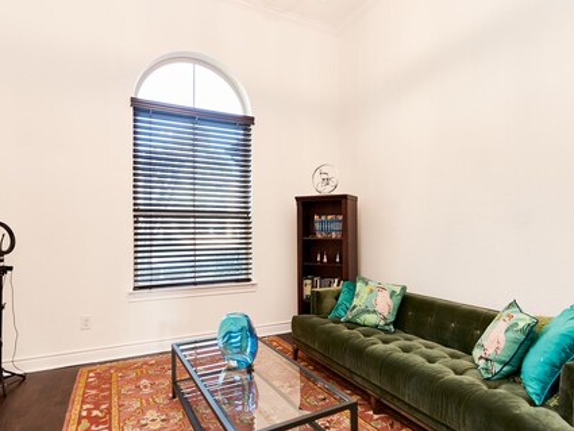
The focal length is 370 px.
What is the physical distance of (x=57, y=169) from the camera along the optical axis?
3.45m

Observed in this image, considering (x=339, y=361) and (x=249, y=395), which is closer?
(x=249, y=395)

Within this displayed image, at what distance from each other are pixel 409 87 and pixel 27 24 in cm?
348

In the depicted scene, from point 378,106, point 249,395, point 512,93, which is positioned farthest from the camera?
point 378,106

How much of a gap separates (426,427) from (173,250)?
2.85 meters

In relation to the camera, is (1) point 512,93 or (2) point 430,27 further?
(2) point 430,27

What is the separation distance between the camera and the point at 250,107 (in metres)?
4.25

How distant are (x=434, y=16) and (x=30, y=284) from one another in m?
4.27

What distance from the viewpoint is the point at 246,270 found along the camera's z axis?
167 inches

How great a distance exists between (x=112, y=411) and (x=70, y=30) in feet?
10.7

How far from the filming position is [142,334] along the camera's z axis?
3714 millimetres

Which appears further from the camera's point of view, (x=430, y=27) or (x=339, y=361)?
(x=430, y=27)

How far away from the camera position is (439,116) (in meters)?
3.21

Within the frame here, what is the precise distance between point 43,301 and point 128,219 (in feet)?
3.24

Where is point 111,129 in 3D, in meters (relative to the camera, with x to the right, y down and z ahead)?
(-1.66, -0.82, 3.66)

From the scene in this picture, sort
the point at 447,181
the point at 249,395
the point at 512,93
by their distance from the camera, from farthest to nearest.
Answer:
the point at 447,181 > the point at 512,93 > the point at 249,395

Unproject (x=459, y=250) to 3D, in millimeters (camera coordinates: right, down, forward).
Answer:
(1445, 293, 2991)

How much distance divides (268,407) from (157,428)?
0.84 metres

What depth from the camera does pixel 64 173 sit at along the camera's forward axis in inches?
137

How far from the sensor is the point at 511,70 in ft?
8.58

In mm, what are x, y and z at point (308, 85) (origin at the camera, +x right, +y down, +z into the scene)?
(282, -1599, 4587)

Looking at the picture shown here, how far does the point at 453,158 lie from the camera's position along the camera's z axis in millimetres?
3068

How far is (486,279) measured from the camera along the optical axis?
9.06 feet
